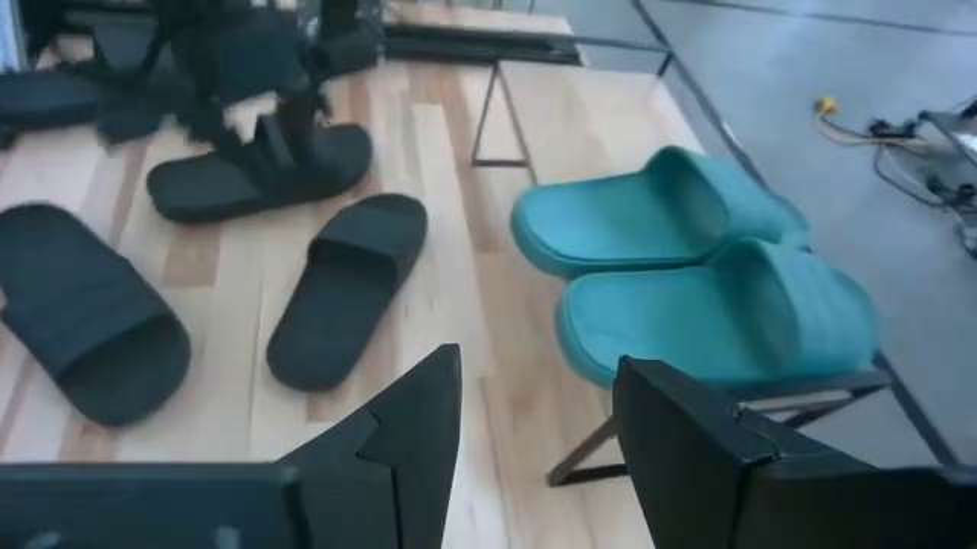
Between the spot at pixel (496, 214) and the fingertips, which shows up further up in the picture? the spot at pixel (496, 214)
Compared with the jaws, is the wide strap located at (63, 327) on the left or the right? left
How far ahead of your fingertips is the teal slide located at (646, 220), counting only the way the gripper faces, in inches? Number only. 11.5
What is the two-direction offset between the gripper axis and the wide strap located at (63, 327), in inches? 13.2 to the left, 4.4 down
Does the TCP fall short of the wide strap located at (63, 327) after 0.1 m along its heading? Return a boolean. true
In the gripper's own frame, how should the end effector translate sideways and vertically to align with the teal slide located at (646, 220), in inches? 4.5 to the right, 1.7 down
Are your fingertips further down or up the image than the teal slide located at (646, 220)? down
